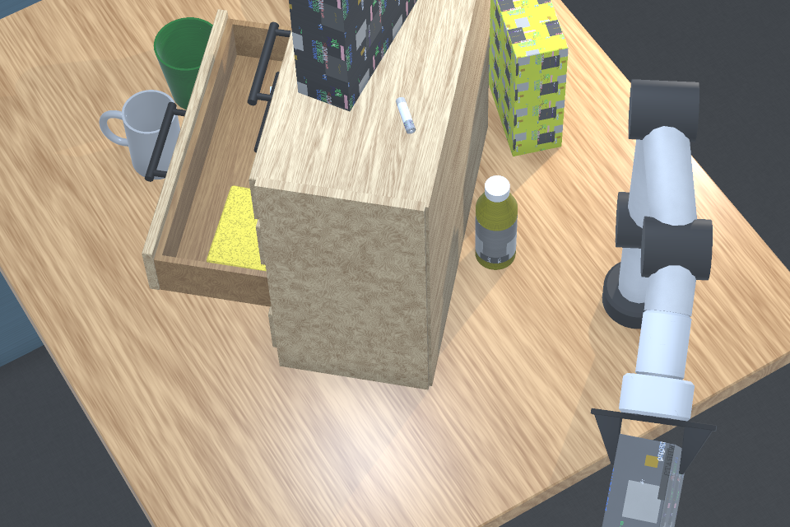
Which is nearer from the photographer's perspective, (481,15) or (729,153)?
(481,15)

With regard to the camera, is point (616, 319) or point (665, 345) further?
point (616, 319)

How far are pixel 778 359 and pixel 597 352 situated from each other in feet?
0.72

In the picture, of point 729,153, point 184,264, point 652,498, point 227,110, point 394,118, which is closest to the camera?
point 652,498

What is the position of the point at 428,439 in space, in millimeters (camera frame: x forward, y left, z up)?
(2511, -40, -208)

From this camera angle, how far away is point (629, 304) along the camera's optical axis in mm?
2565

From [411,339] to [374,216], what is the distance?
0.25m

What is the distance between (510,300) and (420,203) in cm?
41.1

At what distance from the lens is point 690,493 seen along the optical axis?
11.482 feet

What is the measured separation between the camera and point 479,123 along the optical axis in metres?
2.64

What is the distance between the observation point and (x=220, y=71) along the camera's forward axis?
2.62m

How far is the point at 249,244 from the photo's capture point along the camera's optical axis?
2.49 meters

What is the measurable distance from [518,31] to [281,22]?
1.359 feet

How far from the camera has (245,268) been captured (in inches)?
96.36

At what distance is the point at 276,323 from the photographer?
2.48 m

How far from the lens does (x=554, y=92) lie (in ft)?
8.65

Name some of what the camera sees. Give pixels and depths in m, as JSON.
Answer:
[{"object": "mug", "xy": [144, 128], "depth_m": 2.737}, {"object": "bottle", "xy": [495, 225], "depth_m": 2.554}]

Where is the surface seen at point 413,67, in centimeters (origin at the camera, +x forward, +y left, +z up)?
(233.3, -2.0, 21.6)
